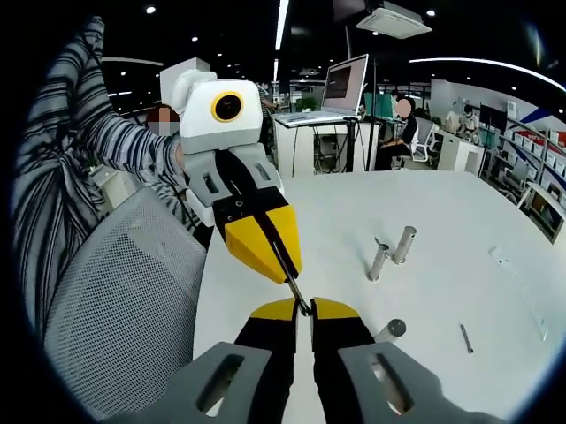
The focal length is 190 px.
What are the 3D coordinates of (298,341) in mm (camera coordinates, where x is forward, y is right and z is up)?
(178, 5, -143)

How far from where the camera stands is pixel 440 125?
2973 millimetres

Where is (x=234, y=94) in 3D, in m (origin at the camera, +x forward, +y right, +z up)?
(0.119, -0.047, 0.096)

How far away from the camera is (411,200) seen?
16.79 inches

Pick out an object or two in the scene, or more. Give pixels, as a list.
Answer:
- thin cotter pin (292,282)

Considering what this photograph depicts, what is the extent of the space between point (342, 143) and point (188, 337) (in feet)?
7.272

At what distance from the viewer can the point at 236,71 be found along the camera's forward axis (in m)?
3.578

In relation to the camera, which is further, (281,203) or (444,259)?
(444,259)

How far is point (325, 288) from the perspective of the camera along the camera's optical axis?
24.1 centimetres

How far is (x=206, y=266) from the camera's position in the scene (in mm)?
276

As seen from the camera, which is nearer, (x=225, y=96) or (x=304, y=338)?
(x=225, y=96)

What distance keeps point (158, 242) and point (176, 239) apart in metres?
0.036

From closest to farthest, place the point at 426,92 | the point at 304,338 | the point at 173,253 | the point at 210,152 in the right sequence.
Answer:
the point at 210,152, the point at 304,338, the point at 173,253, the point at 426,92

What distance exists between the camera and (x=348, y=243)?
31.2cm

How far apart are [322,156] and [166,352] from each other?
9.102ft

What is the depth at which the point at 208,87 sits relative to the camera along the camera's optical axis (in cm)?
10.7

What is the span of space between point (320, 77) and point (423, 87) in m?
3.037

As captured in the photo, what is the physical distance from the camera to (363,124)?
68.49 inches
